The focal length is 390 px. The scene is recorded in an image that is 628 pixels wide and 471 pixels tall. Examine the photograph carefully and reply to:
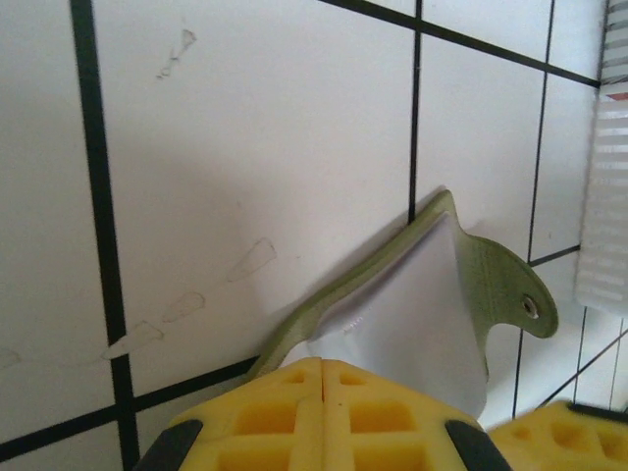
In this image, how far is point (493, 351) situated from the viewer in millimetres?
197

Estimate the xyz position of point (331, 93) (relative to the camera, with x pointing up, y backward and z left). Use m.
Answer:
(0.041, -0.111, -0.005)

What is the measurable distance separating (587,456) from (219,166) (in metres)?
0.133

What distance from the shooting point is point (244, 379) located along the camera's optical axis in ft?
0.350

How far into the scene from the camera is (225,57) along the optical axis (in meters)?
0.091

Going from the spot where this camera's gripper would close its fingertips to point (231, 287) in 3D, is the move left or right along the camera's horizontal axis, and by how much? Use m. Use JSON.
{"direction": "left", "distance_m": 0.022}

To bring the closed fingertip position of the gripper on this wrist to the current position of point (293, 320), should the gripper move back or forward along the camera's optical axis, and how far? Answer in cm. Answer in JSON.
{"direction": "forward", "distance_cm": 1.8}

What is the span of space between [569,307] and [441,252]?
164 mm

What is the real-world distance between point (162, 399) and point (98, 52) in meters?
0.078

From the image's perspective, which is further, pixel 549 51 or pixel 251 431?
pixel 549 51

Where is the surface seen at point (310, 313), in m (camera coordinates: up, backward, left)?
(-0.022, -0.114, 0.000)

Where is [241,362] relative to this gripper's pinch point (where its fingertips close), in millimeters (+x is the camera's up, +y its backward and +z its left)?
(0, -12, 21)

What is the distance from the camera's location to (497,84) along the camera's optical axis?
16.3 cm

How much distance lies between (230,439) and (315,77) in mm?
90

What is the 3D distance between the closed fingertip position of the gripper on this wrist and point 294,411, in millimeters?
25

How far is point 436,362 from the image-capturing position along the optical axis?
160mm

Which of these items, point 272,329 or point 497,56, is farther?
point 497,56

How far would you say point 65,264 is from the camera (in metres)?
0.077

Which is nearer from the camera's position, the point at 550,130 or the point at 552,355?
the point at 550,130

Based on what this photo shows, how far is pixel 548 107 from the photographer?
0.195 metres

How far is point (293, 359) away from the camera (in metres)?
0.110

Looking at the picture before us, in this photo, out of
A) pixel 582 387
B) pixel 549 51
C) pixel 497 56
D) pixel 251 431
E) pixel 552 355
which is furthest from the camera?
pixel 582 387

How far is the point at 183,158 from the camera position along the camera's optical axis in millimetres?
88

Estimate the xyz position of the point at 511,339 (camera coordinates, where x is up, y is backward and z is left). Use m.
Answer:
(-0.055, -0.208, -0.108)

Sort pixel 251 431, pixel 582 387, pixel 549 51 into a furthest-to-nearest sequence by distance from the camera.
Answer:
pixel 582 387 > pixel 549 51 > pixel 251 431

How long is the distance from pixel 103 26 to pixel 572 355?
0.325 m
